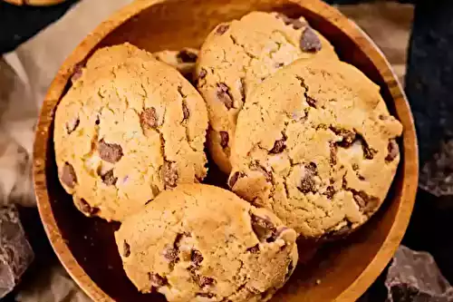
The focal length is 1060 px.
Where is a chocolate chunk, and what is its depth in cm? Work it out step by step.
Pixel: (263, 228)
Opposite edges: (250, 213), (274, 240)
Size in the image = √((274 − 250)² + (240 − 213)²) = 36 px
Actual size ≈ 1.3 cm
Distance from the camera = focal length × actual size / size in the image = 1060 × 1.3 / 36 = 38.3 cm
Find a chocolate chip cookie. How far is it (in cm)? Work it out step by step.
Pixel: (315, 147)
Opposite edges: (312, 62), (321, 236)
Size in the image = √((321 − 312)² + (236 − 62)²) = 174 px
Actual size ≈ 6.4 cm
Distance from the camera = focal length × actual size / size in the image = 1060 × 6.4 / 174 = 39.0 cm
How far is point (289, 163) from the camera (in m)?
0.39
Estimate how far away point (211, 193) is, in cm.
37.3
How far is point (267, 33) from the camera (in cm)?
40.7
